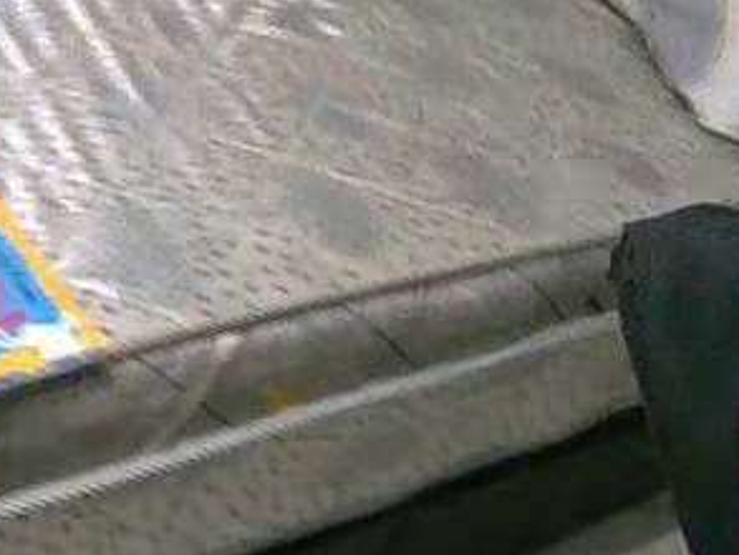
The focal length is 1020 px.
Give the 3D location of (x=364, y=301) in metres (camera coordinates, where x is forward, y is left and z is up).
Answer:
(0.661, 0.005, -0.014)

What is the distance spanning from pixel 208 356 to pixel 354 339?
109 millimetres

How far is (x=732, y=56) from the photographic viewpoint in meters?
0.956

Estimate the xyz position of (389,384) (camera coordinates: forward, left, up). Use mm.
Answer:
(698, -11, -70)

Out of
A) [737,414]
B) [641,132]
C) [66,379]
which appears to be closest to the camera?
[737,414]

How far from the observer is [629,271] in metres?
0.112

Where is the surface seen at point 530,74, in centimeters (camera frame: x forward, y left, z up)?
(95.4, -14.5, 18.6)

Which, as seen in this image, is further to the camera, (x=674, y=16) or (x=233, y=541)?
(x=674, y=16)

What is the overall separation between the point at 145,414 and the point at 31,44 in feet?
1.106

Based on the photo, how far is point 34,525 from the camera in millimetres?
554

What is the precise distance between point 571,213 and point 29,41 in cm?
43.4

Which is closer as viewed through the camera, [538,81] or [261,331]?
[261,331]

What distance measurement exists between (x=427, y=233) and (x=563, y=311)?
0.128 metres

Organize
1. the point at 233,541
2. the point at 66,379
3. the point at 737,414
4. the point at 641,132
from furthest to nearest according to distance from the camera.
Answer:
the point at 641,132 → the point at 233,541 → the point at 66,379 → the point at 737,414

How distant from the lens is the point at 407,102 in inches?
33.57

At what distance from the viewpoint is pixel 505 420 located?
80.2 cm

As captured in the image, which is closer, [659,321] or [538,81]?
[659,321]

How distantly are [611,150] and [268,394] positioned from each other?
409 millimetres

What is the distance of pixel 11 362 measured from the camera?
51.3 cm

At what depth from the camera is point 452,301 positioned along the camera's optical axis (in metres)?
0.704

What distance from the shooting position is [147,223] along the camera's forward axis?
63.9 centimetres

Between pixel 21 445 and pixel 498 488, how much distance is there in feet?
1.496

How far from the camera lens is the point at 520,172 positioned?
2.698ft
